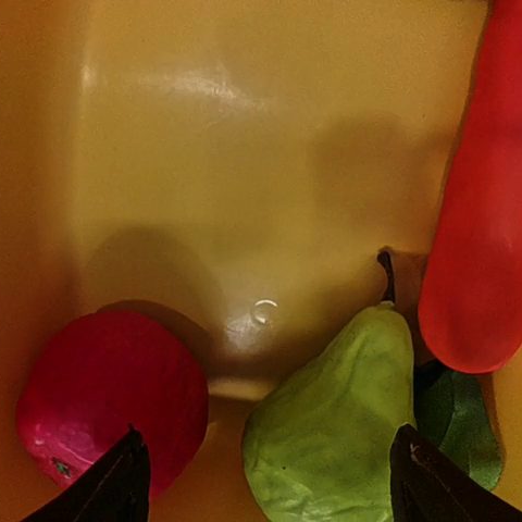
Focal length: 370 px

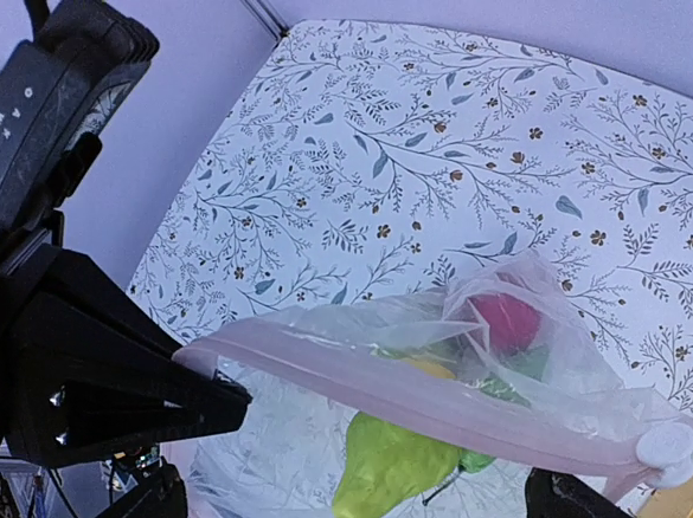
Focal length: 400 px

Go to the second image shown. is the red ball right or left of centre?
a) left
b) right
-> b) right
